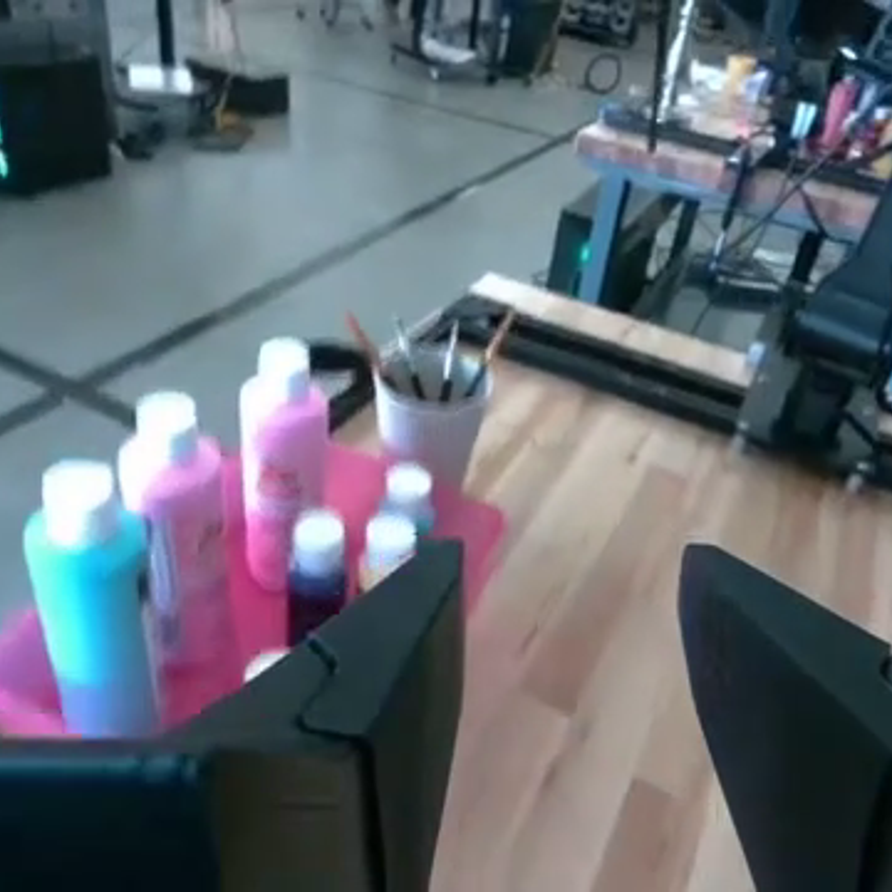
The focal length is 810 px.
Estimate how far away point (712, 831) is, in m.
0.429
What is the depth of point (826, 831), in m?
0.068
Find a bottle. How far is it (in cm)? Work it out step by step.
Pixel: (83, 531)
Edge pixels: (36, 603), (135, 595)
Apparent size = √((135 − 36)² + (603 − 595)²) = 99 px
True size ≈ 4.2 cm
Depth = focal length × true size / apparent size = 810 × 4.2 / 99 = 34.4 cm
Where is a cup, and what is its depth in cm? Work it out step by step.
Pixel: (429, 429)
Edge pixels: (377, 405), (476, 436)
Apparent size = √((476 − 377)² + (436 − 405)²) = 104 px
True size ≈ 7.1 cm
Depth = focal length × true size / apparent size = 810 × 7.1 / 104 = 55.3 cm
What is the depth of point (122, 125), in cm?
373.0
